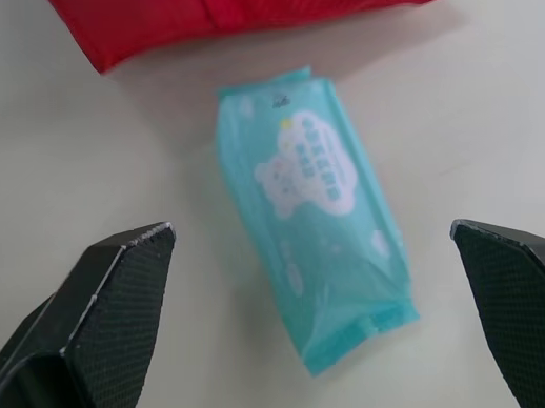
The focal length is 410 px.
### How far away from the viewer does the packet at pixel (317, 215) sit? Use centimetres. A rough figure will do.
Approx. 13 centimetres

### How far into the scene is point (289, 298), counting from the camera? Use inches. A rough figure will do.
Approx. 5 inches

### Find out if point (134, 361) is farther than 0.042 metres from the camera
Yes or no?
Yes

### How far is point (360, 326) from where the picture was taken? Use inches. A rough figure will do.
Approx. 5 inches

